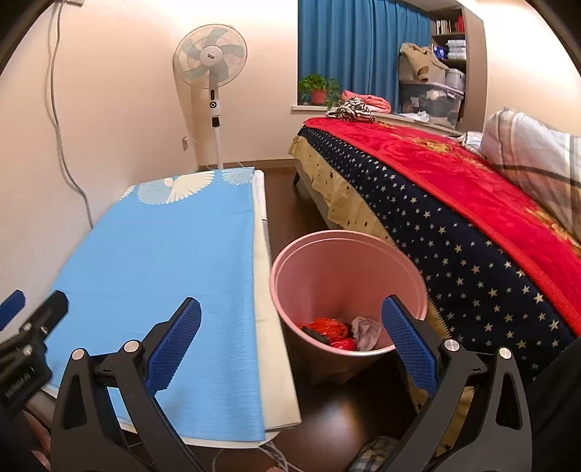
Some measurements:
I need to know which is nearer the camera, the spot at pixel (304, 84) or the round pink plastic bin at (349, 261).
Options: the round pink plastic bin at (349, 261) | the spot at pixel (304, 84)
the round pink plastic bin at (349, 261)
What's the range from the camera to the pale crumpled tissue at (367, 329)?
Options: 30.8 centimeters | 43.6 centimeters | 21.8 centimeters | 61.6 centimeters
43.6 centimeters
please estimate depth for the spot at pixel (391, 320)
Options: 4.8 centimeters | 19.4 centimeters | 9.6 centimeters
9.6 centimeters
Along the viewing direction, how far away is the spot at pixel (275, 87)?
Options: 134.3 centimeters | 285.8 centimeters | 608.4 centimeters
134.3 centimeters
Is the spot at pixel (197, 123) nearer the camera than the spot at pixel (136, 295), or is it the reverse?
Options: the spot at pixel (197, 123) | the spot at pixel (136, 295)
the spot at pixel (136, 295)
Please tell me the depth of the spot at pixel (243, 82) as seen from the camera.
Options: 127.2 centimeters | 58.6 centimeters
127.2 centimeters
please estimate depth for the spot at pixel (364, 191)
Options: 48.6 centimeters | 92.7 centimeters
48.6 centimeters
